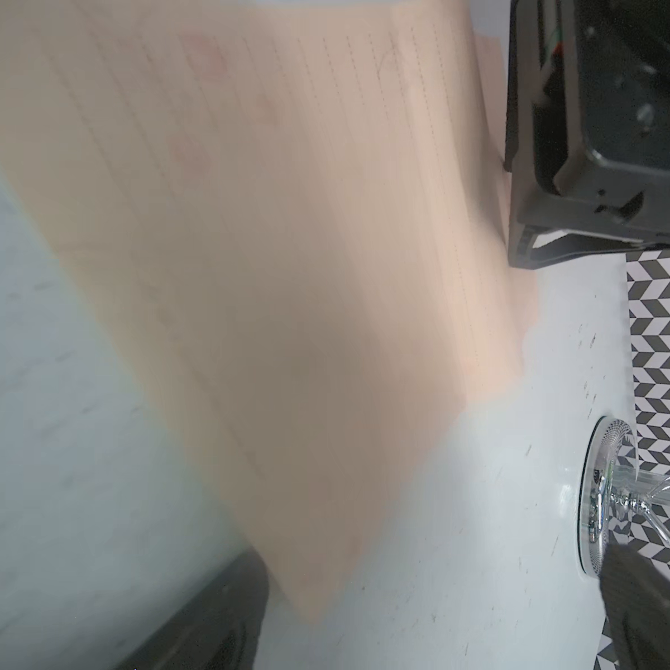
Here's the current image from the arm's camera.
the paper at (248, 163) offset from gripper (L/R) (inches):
1.6 left
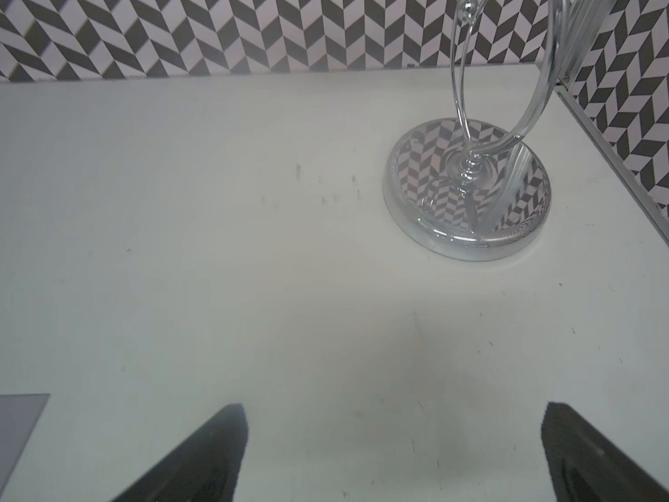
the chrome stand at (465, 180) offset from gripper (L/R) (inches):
3.5 right
